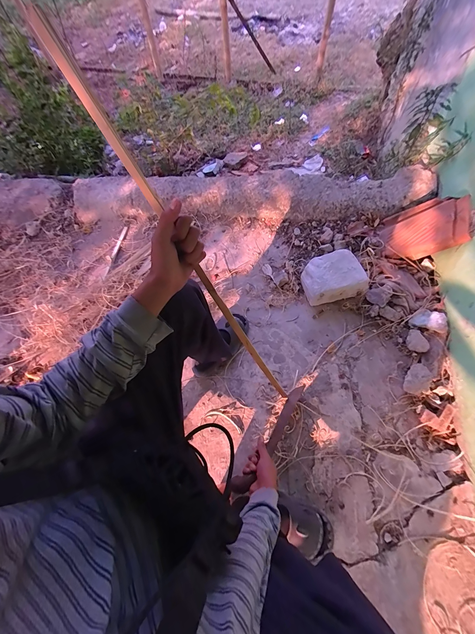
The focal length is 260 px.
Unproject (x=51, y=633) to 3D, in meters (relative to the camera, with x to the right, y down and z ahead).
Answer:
(-0.171, 0.290, 0.236)

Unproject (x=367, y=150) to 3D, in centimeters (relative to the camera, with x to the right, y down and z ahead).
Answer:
(108.1, -138.1, 214.1)

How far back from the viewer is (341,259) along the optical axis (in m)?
1.071

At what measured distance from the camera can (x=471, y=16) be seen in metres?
1.179

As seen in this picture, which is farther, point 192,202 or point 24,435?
point 192,202

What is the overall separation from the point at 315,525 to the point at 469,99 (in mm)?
1695

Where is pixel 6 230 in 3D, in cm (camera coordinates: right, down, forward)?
(-127.0, -47.8, 141.5)

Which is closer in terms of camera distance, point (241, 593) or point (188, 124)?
point (241, 593)

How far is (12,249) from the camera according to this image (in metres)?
1.345

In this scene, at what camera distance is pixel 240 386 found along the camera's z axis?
0.933 metres

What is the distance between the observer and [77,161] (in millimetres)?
2010

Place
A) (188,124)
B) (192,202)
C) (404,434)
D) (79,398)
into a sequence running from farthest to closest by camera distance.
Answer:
(188,124), (192,202), (404,434), (79,398)

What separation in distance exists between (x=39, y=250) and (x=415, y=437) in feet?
6.002

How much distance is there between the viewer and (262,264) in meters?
1.202

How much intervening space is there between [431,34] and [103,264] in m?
2.311

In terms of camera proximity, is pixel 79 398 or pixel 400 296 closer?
pixel 79 398

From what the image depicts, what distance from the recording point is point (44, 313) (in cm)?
102.3

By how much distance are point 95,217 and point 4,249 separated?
1.690 ft

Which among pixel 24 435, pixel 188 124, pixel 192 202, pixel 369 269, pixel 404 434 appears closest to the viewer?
pixel 24 435

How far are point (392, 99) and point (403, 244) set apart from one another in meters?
1.729

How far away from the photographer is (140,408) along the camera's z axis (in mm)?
471

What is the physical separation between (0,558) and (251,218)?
1348mm

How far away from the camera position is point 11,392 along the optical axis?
0.342 m
